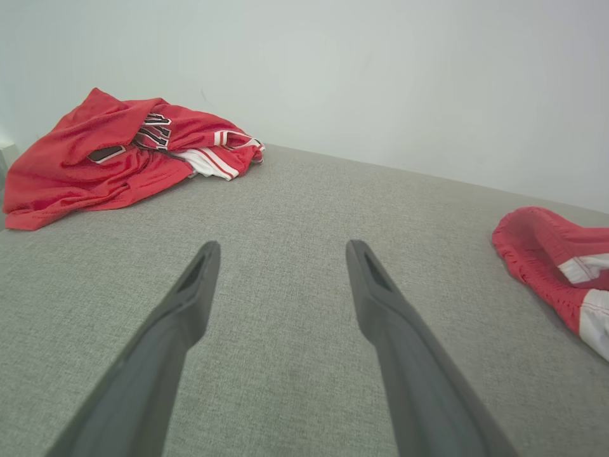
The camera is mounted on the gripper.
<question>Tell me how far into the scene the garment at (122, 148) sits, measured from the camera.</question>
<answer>334 mm from the camera.</answer>
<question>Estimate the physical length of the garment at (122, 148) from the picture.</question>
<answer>Around 245 mm long.</answer>
